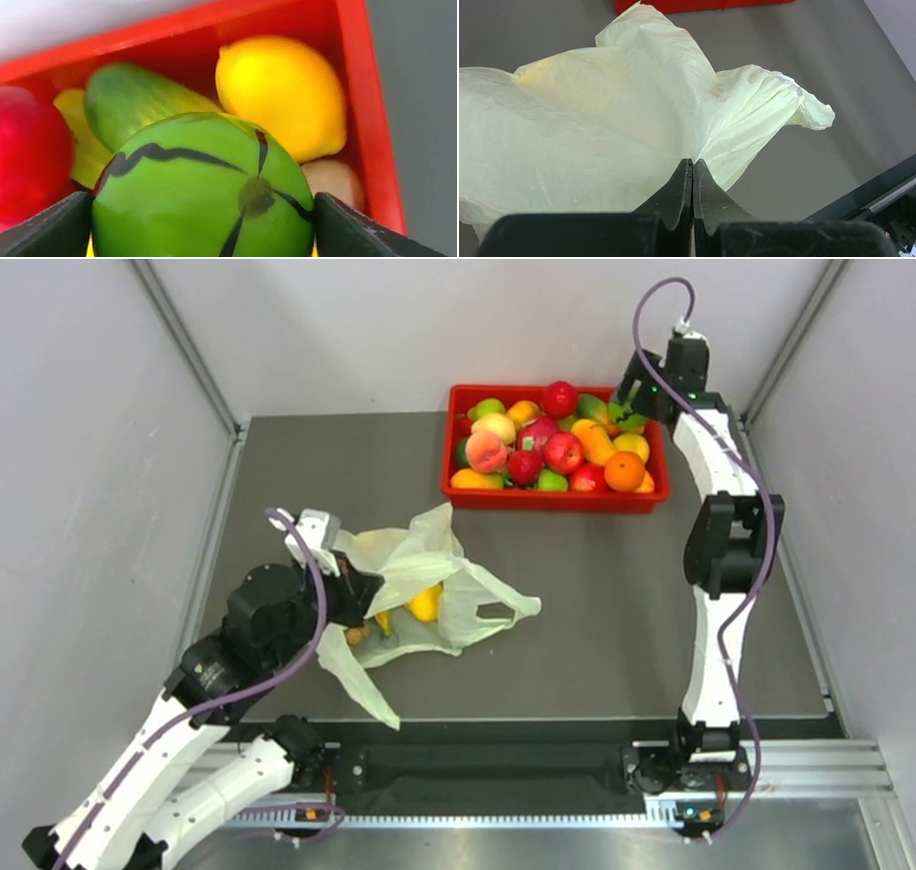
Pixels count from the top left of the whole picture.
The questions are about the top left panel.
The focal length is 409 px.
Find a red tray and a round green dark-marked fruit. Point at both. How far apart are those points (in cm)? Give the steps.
Red tray: pixel (353, 28), depth ~ 19.8 cm
Round green dark-marked fruit: pixel (192, 234), depth ~ 11.1 cm
Difference across the image ~ 11.1 cm
Depth difference = 19.8 - 11.1 = 8.7 cm
Total distance = sqrt(difference across the image**2 + depth difference**2) = sqrt(11.1**2 + 8.7**2) = 14.1 cm
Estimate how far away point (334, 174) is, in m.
0.221
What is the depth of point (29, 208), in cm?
22.3
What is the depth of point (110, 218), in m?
0.121
